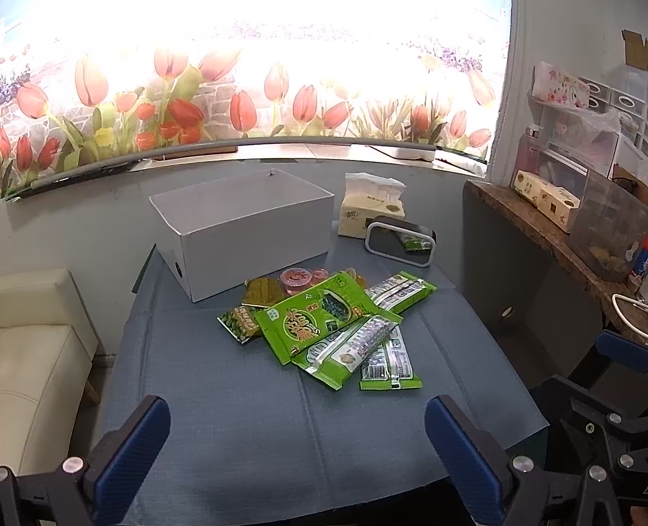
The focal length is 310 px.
In camera coordinates, the spot at pixel <421, 278> has a depth of 55.1 centimetres.
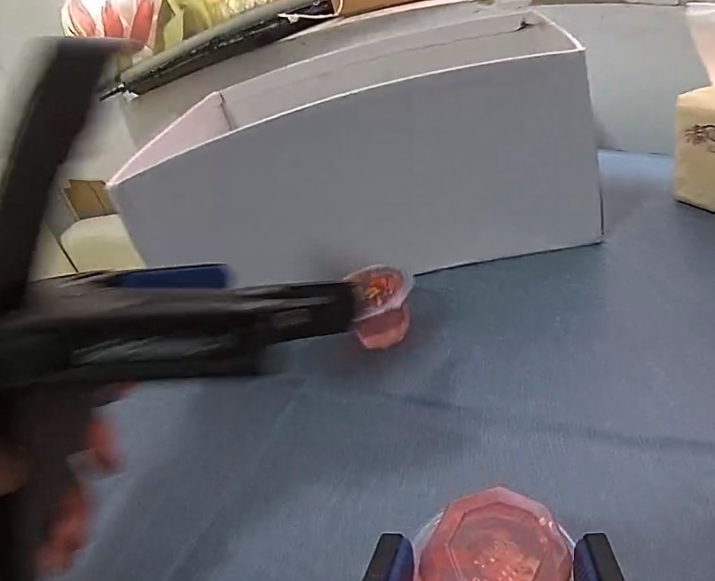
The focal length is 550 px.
In camera coordinates, the spot at pixel <417, 433> has a depth of 23.3 centimetres.
